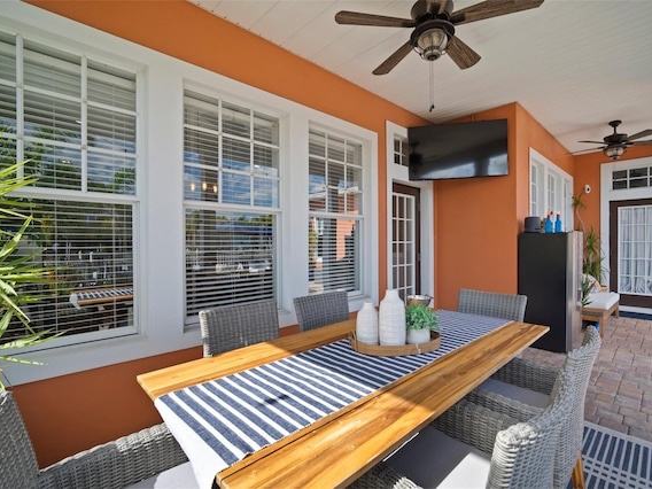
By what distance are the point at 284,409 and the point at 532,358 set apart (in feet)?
11.7

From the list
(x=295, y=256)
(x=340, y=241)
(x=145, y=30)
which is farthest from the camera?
(x=340, y=241)

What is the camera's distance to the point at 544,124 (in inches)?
186

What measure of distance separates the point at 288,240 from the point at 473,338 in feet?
5.62

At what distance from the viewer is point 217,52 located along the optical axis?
8.36ft

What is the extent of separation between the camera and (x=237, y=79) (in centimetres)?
264

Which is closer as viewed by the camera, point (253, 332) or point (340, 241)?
point (253, 332)

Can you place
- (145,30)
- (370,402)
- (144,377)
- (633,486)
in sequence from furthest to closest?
(145,30), (633,486), (144,377), (370,402)

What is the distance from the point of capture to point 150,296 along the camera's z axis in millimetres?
2225

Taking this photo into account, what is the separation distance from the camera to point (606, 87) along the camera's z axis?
3.57 m

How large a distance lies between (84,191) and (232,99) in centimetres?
126

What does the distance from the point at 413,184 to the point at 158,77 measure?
3209mm

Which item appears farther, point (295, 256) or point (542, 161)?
point (542, 161)

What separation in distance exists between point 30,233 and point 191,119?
4.10 feet

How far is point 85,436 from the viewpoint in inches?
79.7

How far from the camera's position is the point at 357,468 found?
0.85m

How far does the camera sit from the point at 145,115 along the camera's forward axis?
225cm

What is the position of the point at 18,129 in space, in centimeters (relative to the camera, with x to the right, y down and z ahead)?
(-169, -64, 191)

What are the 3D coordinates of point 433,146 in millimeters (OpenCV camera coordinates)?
(1369, -1242, 4123)

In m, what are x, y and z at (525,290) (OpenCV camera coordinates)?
(2.44, 0.57, 3.91)

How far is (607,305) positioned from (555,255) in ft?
5.29

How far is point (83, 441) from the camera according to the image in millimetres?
2012
